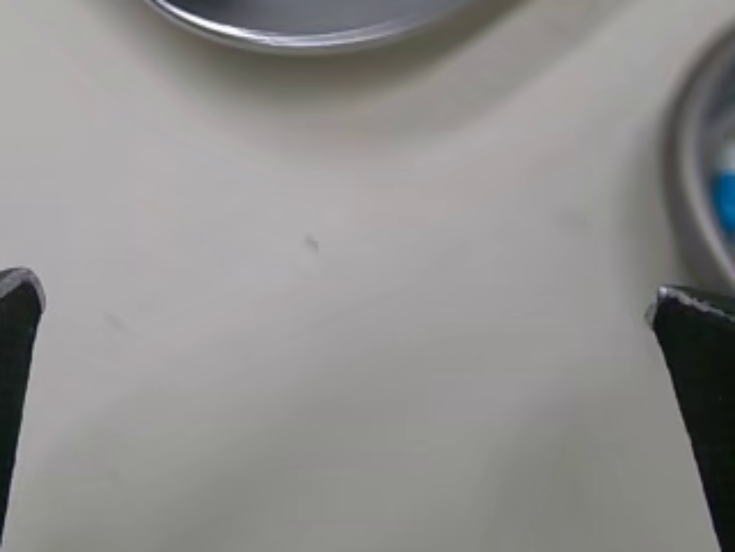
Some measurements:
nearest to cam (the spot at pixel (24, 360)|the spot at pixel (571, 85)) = the spot at pixel (24, 360)
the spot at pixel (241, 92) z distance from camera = 19.3cm
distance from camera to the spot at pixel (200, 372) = 16.5cm
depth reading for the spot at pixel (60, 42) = 20.4cm
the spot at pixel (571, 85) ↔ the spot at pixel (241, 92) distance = 7.0cm
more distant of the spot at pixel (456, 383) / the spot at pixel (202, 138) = the spot at pixel (202, 138)
